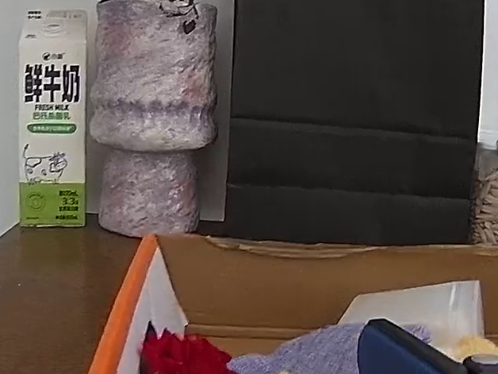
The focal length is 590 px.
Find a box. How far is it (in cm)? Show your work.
Pixel: (54, 35)
Edges: (19, 118), (85, 118)
Size in pixels = 85 − 19 = 66 px
Actual size ≈ 7.1 cm
Distance from the camera = focal length × actual size ÷ size in pixels = 590 × 7.1 ÷ 66 = 63.5 cm
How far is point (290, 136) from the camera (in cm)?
57.4
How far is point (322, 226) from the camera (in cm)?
58.2
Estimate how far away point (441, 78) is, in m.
0.54
